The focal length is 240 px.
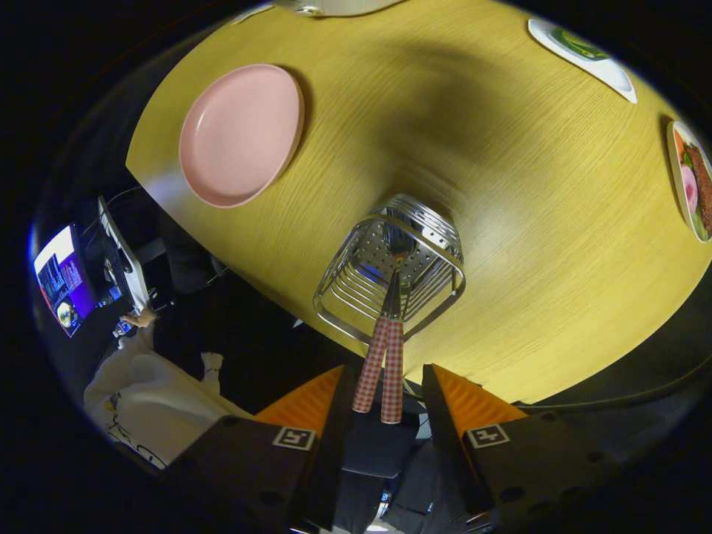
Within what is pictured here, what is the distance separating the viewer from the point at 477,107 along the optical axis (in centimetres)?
14.1

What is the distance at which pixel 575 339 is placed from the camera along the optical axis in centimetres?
20.9

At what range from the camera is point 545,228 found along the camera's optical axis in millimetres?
171

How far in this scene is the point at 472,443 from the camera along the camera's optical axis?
50mm

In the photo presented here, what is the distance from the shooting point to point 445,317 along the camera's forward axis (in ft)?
0.853

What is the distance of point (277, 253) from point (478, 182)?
9.38 inches

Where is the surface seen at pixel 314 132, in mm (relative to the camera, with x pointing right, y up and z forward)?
(-45, 150, 201)

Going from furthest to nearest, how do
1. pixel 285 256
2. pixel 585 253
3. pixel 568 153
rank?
1. pixel 285 256
2. pixel 585 253
3. pixel 568 153

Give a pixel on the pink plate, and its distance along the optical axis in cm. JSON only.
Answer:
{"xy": [239, 133], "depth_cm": 21.6}

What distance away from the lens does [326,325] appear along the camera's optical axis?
0.329 m

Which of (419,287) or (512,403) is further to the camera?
(512,403)

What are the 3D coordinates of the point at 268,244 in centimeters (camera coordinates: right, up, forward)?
(-10.9, 3.2, 28.8)

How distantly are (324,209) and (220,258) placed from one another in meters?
0.209

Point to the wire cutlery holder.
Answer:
[391, 267]

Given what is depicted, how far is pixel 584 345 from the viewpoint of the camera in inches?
8.16

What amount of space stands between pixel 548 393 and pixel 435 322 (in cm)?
31.5

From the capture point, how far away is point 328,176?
8.72 inches

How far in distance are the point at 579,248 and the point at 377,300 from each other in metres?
0.231

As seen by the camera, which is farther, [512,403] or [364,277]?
[512,403]
